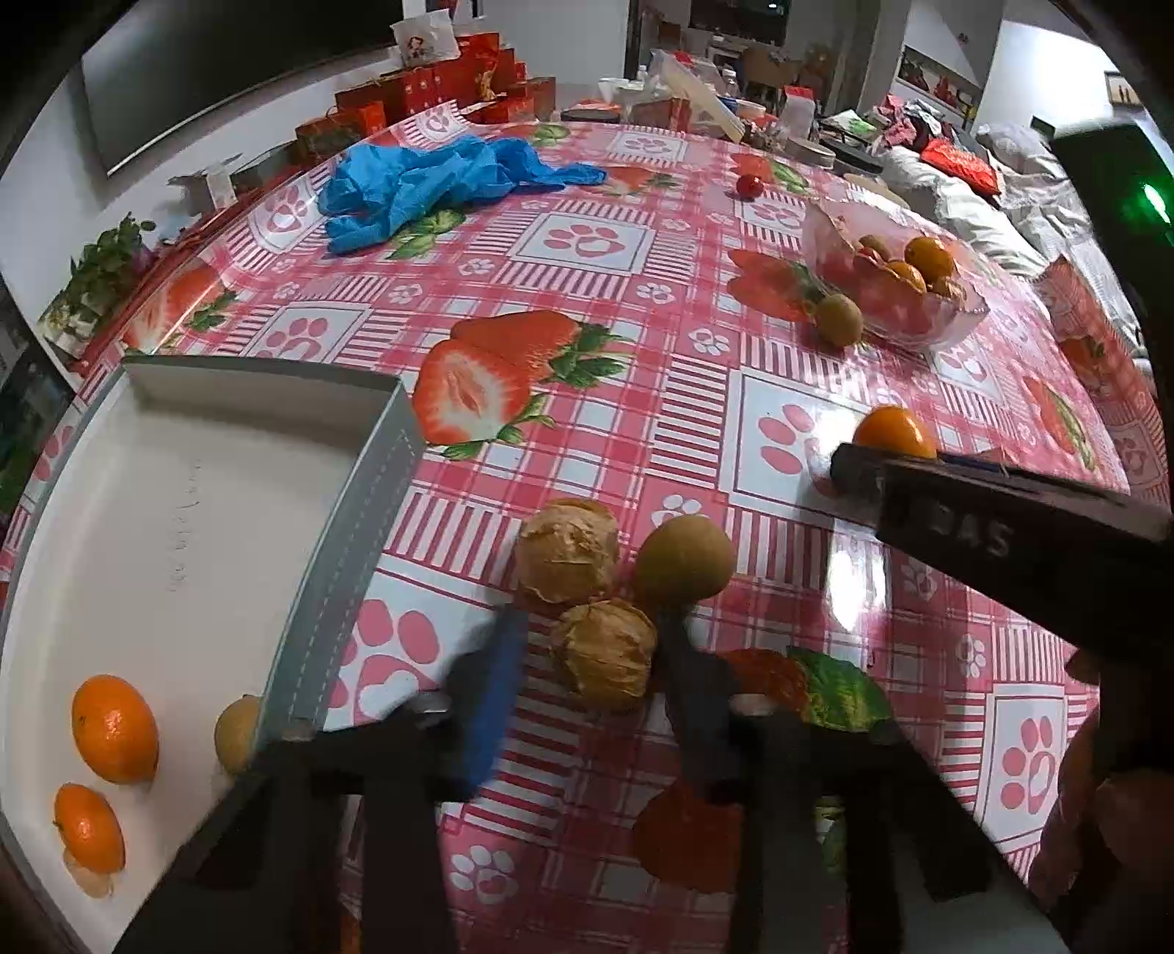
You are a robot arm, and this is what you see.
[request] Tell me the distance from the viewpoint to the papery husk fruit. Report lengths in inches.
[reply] 4.0 inches
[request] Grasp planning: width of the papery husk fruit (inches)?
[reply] 1.0 inches
